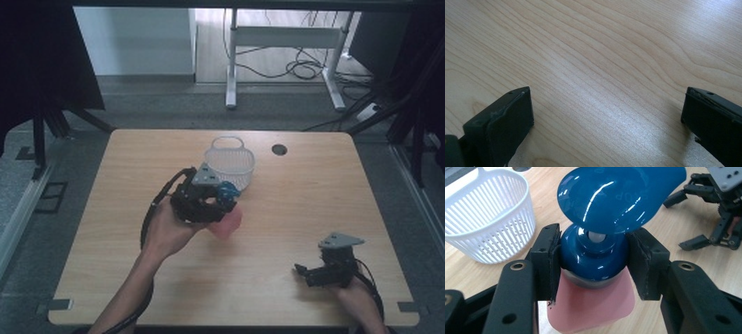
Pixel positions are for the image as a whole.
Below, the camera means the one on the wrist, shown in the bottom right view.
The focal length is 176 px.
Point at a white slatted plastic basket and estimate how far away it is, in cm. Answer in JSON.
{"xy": [479, 219], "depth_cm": 29.8}
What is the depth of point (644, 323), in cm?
24.2
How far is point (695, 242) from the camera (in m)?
0.269
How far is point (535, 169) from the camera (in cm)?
41.8
